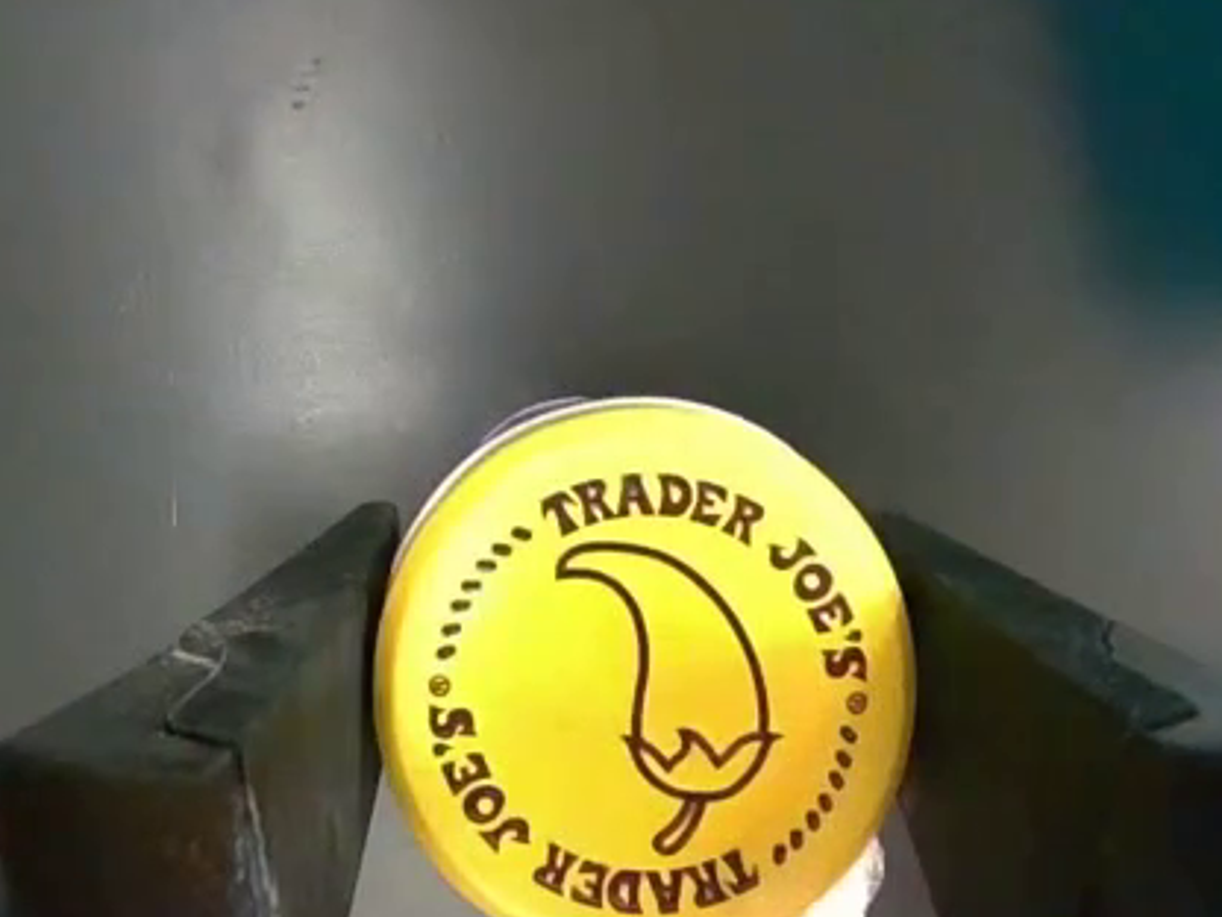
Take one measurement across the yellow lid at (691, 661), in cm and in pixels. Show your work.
Real size ~ 4.6 cm
Endpoints: (377, 661), (909, 661)
Apparent size = 909 - 377 = 532 px
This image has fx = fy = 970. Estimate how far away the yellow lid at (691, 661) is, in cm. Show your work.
Depth = focal length * real size / apparent size = 970 * 4.6 / 532 = 8.4 cm
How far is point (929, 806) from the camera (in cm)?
8.5
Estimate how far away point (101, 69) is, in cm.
18.6
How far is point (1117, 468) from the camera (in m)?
0.193
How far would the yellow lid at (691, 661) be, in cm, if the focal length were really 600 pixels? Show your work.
Depth = focal length * real size / apparent size = 600 * 4.6 / 532 = 5.2 cm
